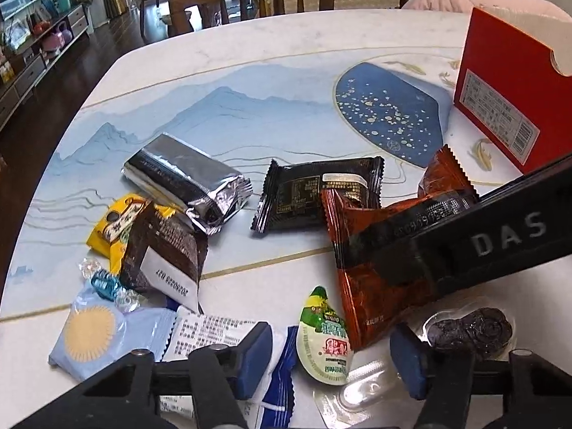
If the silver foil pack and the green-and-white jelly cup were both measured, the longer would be the silver foil pack.
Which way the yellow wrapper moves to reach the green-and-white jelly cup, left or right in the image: right.
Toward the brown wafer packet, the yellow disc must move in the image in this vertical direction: up.
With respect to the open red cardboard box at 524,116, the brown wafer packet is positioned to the left in the frame.
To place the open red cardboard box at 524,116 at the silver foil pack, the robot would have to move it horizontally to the left in the image.
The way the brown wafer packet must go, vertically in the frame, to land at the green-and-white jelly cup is down.
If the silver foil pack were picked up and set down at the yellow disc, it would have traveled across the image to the left.
